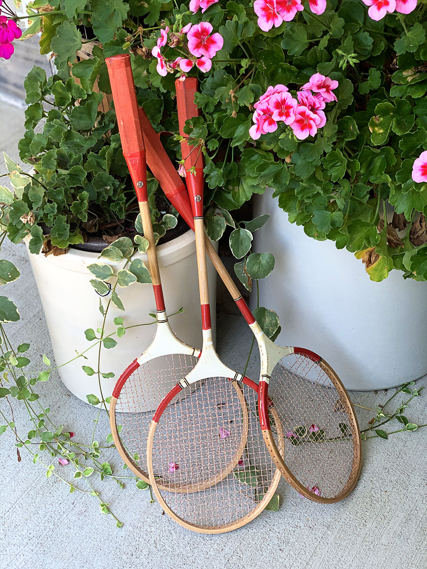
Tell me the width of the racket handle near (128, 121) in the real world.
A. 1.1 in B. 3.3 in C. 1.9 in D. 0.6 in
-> A
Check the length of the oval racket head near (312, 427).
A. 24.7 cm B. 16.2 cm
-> A
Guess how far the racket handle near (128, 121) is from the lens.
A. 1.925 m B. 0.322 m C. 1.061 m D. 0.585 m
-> C
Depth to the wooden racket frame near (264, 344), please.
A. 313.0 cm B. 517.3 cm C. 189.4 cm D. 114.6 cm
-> D
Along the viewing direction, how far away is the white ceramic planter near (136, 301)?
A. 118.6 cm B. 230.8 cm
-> A
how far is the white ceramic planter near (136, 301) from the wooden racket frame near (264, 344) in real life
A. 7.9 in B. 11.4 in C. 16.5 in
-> A
